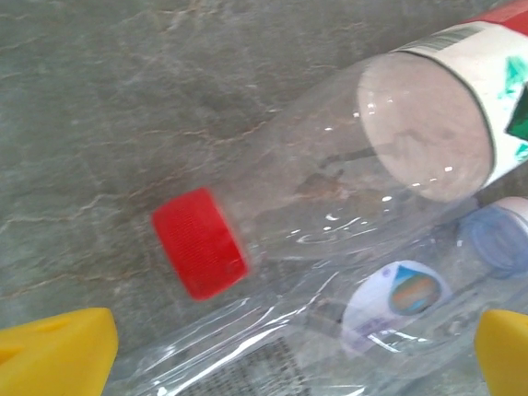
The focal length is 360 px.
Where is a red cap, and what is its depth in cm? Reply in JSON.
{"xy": [199, 245], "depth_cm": 9.7}
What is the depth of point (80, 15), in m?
0.13
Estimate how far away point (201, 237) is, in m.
0.10
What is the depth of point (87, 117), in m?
0.13
